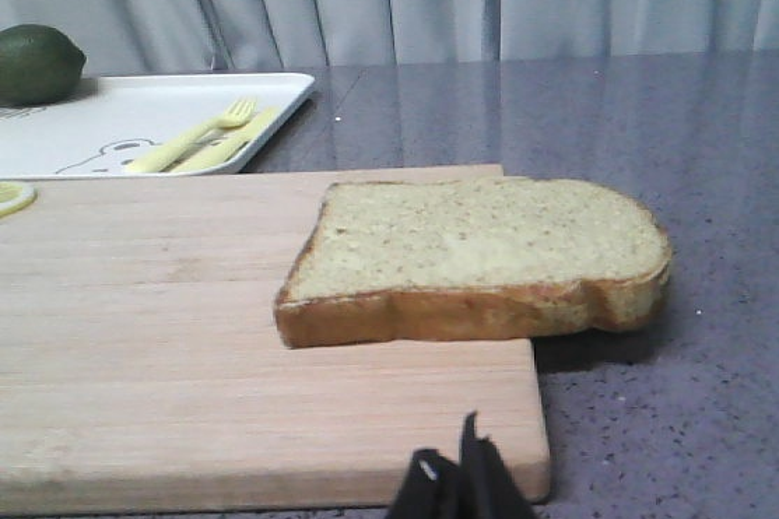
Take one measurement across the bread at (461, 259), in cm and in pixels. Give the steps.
Actual span ≈ 14.0 cm
Edges: (292, 265), (670, 252)
Apparent span = √((670 - 292)² + (265 - 252)²) = 378 px
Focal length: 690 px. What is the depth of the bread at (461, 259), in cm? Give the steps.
Depth = focal length × actual span / apparent span = 690 × 14.0 / 378 = 25.6 cm
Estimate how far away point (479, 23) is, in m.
0.70
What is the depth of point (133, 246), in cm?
32.0
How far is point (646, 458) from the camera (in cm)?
21.0
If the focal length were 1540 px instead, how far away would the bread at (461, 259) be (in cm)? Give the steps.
Depth = focal length × actual span / apparent span = 1540 × 14.0 / 378 = 57.0 cm
